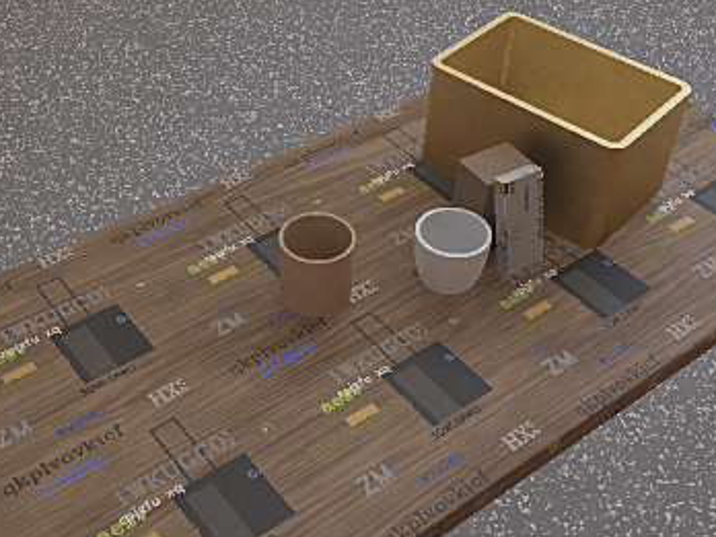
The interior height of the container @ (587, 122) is 12.8 cm.
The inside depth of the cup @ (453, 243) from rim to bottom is 5.3 cm.
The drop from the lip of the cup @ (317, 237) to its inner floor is 6.8 cm.
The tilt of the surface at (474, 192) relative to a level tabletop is 90°.
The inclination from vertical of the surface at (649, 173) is 0°.
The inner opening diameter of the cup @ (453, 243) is 7.0 cm.
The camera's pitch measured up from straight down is 47°.
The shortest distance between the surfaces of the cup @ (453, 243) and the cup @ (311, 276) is 6.6 cm.
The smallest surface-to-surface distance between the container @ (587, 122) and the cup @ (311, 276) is 21.5 cm.
